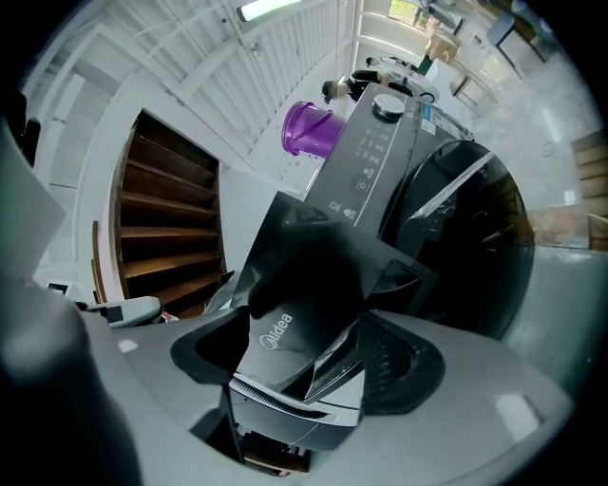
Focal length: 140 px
Prompt: Depth to the surface at column 187, row 287, please. Use inches.
Response: about 44.3 inches

Prompt: Give me the range from the camera to the surface at column 289, row 172. Use inches.
Response: about 154.9 inches

Prompt: Find the distance between the surface at column 187, row 287 and the surface at column 278, row 174. Use inches.
Response: about 131.6 inches

Prompt: What's the distance to the surface at column 190, row 285 from the camera position? Use inches.
Response: about 46.1 inches

Prompt: How far from the camera would you say the surface at column 278, row 174 is? Use inches.
Response: about 142.2 inches

Prompt: Which one is less deep in the scene, the surface at column 197, row 156 or the surface at column 396, row 210?
Response: the surface at column 396, row 210

Prompt: From this vantage point, how far off is the surface at column 358, row 263? Use inches.
Response: about 2.9 inches

